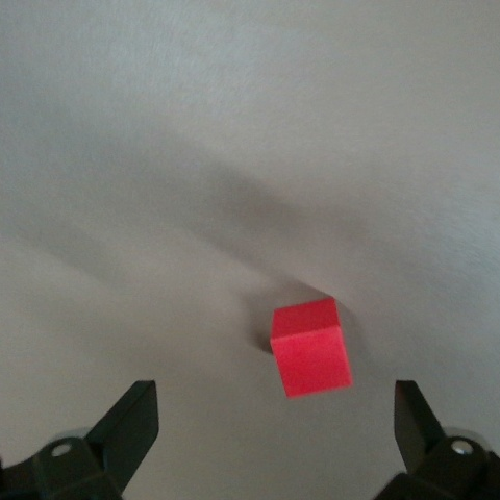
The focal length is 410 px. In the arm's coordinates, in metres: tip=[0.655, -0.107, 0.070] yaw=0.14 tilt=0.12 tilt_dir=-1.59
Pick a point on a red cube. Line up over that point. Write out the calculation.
Red cube: at (306, 333)
Going straight down, the gripper lands at: (280, 379)
Error right in the picture ≈ 0.012 m
Error up in the picture ≈ 0.023 m
Picture right, in the arm's axes = (cos(yaw), sin(yaw)) = (cos(0.14), sin(0.14)) = (0.990, 0.140)
Picture up, in the arm's axes = (-sin(yaw), cos(yaw)) = (-0.140, 0.990)
Move = error right × picture right + error up × picture up = 0.012 × (0.990, 0.140) + 0.023 × (-0.140, 0.990) = (0.009, 0.024) m
New position = tip + move = (0.655, -0.107) + (0.009, 0.024) = (0.664, -0.083) m
Distance to move = √(0.009² + 0.024²) = 0.026 m
Lined up before moving (within 0.02 m)? 0.026 ≥ 0.02, so no
